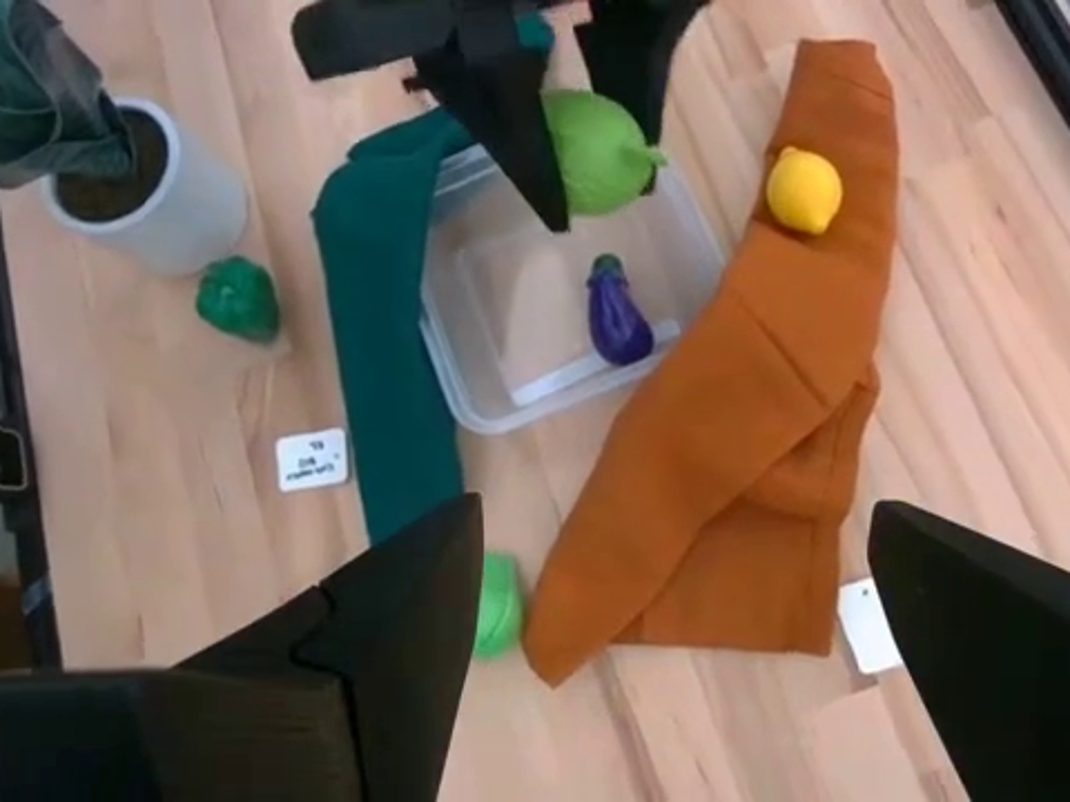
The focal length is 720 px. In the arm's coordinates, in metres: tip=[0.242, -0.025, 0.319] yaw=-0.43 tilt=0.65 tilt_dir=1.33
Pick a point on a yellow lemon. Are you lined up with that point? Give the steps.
Yellow lemon: at (803, 188)
Where the gripper would land if lowered straight down: (700, 594)
Offset right in the image ~ 0.069 m
Offset up in the image ~ 0.235 m
Image right, in the arm's axes = (cos(yaw), sin(yaw)) = (cos(-0.43), sin(-0.43)) = (0.909, -0.417)
Image up, in the arm's axes = (-sin(yaw), cos(yaw)) = (0.417, 0.909)
Move = offset right * image right + offset up * image up = 0.069 * (0.909, -0.417) + 0.235 * (0.417, 0.909) = (0.161, 0.185) m
New position = tip + move = (0.242, -0.025) + (0.161, 0.185) = (0.403, 0.160) m
Distance to move = sqrt(0.161**2 + 0.185**2) = 0.245 m
Lined up (within 0.02 m)? 0.245 >= 0.02, so no
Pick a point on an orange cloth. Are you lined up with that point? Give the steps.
Orange cloth: at (754, 402)
Where the gripper would land if lowered straight down: (700, 594)
Offset right in the image ~ 0.032 m
Offset up in the image ~ 0.098 m
Image right, in the arm's axes = (cos(yaw), sin(yaw)) = (cos(-0.43), sin(-0.43)) = (0.909, -0.417)
Image up, in the arm's axes = (-sin(yaw), cos(yaw)) = (0.417, 0.909)
Move = offset right * image right + offset up * image up = 0.032 * (0.909, -0.417) + 0.098 * (0.417, 0.909) = (0.070, 0.076) m
New position = tip + move = (0.242, -0.025) + (0.070, 0.076) = (0.312, 0.051) m
Distance to move = sqrt(0.070**2 + 0.076**2) = 0.103 m
Lined up (within 0.02 m)? 0.103 >= 0.02, so no
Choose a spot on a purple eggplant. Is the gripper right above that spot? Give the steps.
Purple eggplant: at (616, 313)
Where the gripper would land if lowered straight down: (700, 594)
Offset right in the image ~ -0.045 m
Offset up in the image ~ 0.162 m
Image right, in the arm's axes = (cos(yaw), sin(yaw)) = (cos(-0.43), sin(-0.43)) = (0.909, -0.417)
Image up, in the arm's axes = (-sin(yaw), cos(yaw)) = (0.417, 0.909)
Move = offset right * image right + offset up * image up = -0.045 * (0.909, -0.417) + 0.162 * (0.417, 0.909) = (0.027, 0.166) m
New position = tip + move = (0.242, -0.025) + (0.027, 0.166) = (0.269, 0.141) m
Distance to move = sqrt(0.027**2 + 0.166**2) = 0.168 m
Lined up (within 0.02 m)? 0.168 >= 0.02, so no
